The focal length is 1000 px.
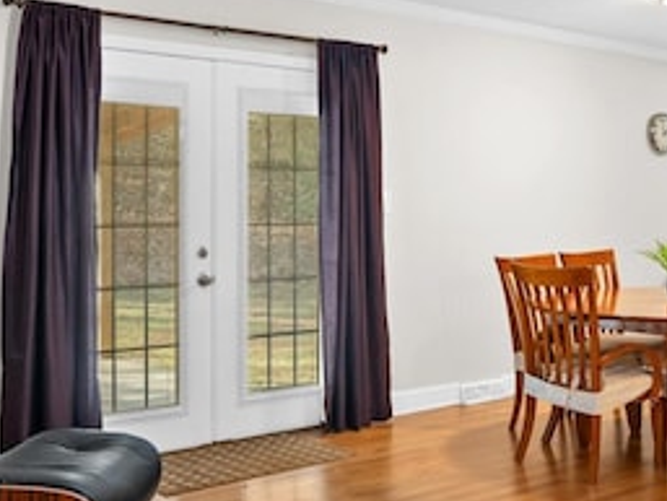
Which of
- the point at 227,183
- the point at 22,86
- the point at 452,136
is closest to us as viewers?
the point at 22,86

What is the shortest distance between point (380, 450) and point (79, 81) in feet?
7.84

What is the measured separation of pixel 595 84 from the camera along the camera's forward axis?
7236mm

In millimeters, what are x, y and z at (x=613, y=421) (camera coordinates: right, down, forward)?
(1667, 1016, 5936)

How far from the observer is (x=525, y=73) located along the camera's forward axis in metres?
6.76

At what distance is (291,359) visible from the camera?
5.67 metres

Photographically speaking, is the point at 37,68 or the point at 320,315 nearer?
the point at 37,68

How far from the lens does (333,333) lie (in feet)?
18.4

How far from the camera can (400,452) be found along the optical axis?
5.19 metres

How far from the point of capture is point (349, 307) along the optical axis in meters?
5.63

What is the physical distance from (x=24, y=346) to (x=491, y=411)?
9.83 feet

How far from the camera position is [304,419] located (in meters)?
5.73

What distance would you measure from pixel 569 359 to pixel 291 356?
1.66m

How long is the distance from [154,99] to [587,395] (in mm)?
2559

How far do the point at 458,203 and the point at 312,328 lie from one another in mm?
1341

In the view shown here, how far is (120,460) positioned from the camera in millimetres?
3302

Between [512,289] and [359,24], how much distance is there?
1838 millimetres

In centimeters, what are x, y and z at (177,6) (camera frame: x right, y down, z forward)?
(-79, -124, 510)

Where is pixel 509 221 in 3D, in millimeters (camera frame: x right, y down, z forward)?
(1188, -194, 6703)

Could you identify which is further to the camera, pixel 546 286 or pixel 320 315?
pixel 320 315

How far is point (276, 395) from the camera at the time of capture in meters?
5.61

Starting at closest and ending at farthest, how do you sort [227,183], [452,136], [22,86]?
[22,86], [227,183], [452,136]
